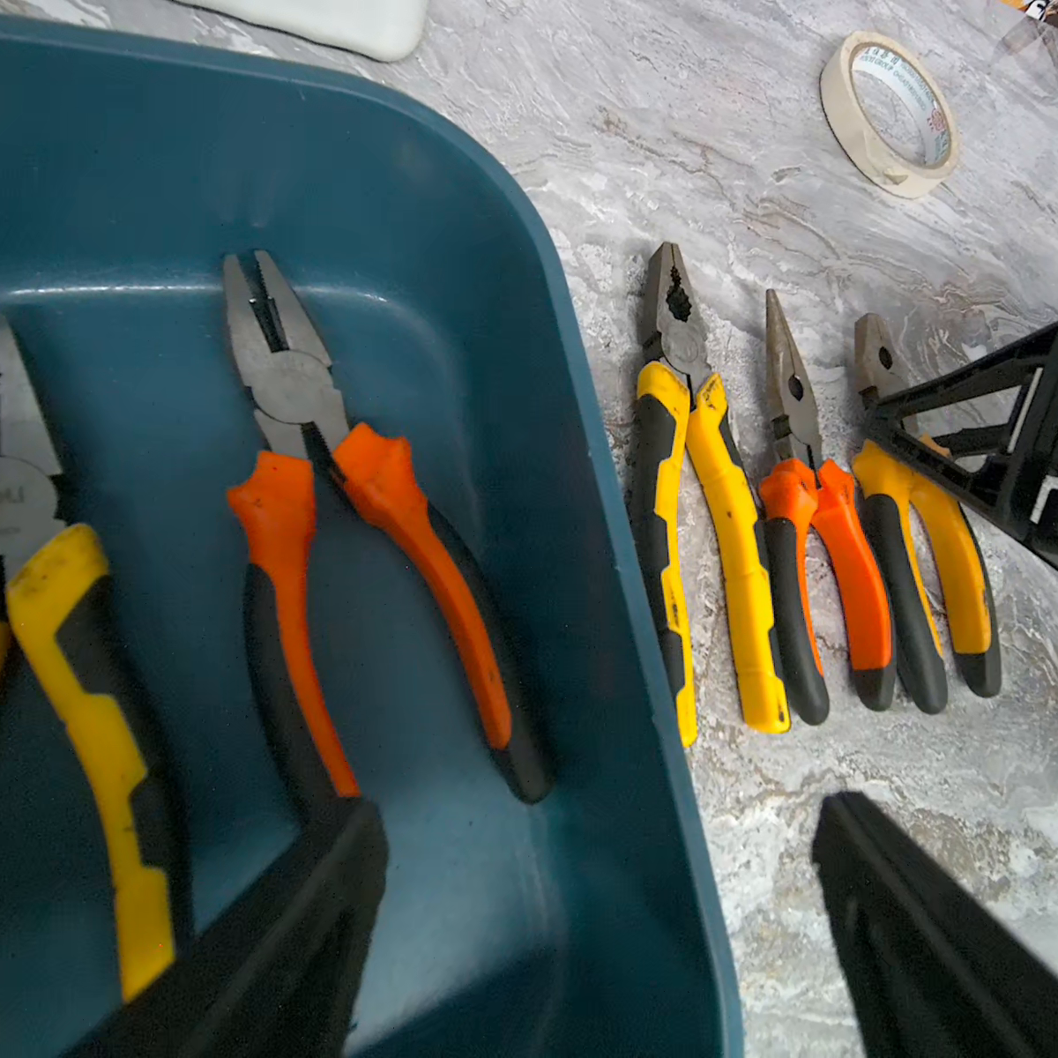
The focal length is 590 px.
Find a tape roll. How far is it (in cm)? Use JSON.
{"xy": [875, 130], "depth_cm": 32.2}
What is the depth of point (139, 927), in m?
0.12
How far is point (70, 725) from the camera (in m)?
0.12
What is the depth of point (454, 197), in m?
0.15
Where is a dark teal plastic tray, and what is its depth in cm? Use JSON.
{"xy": [35, 170], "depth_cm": 13.1}
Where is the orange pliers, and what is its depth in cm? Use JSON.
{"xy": [811, 487], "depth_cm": 22.4}
